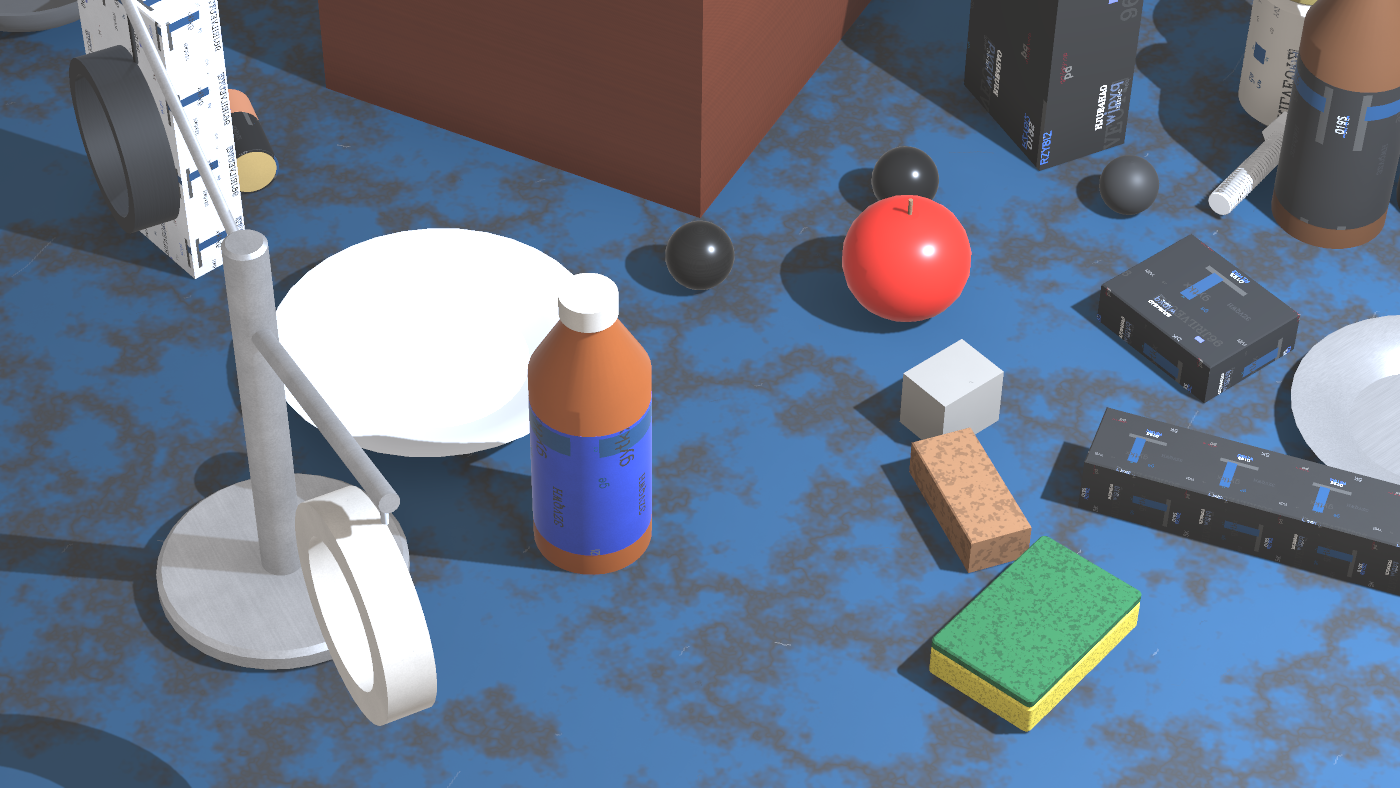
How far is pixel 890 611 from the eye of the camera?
1651 mm

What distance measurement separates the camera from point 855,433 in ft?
5.724

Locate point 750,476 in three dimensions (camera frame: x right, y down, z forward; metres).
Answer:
(0.027, 0.045, 1.720)

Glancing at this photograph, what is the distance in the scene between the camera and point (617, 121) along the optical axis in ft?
6.079

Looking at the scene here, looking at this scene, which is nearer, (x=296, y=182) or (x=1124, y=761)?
(x=1124, y=761)

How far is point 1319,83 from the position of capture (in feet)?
5.859

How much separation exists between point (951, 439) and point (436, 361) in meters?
0.295

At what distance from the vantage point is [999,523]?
1.664 meters

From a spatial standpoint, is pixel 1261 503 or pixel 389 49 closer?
pixel 1261 503

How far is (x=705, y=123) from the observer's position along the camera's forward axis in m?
1.827

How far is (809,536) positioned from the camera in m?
1.689

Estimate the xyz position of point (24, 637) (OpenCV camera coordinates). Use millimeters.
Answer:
(-348, 126, 1633)

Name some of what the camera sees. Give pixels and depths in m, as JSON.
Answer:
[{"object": "bolt", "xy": [1250, 170], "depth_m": 1.879}, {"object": "box", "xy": [969, 499], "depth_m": 1.676}]

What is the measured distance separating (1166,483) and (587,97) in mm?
423

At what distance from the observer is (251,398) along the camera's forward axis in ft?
5.108

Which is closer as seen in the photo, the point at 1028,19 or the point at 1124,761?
the point at 1124,761

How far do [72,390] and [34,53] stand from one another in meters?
0.308

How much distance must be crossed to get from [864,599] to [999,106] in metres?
0.402
